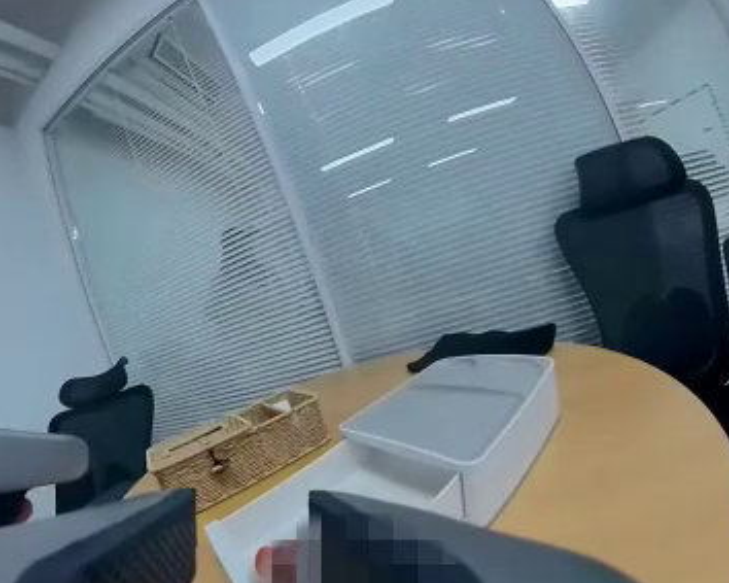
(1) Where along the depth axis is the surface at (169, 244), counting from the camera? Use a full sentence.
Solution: Seen from the camera, the surface at (169, 244) lies at a depth of 98.2 cm.
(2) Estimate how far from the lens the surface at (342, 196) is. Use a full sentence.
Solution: The distance between the lens and the surface at (342, 196) is 93.7 cm.
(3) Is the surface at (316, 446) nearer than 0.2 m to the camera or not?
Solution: No
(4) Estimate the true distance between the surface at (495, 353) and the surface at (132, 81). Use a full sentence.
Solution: In the real scene, the surface at (495, 353) and the surface at (132, 81) are separated by 158.3 cm, point to point.
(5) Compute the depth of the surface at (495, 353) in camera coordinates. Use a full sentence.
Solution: The surface at (495, 353) is at a depth of 67.7 cm.
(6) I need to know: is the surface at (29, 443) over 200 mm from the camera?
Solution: No
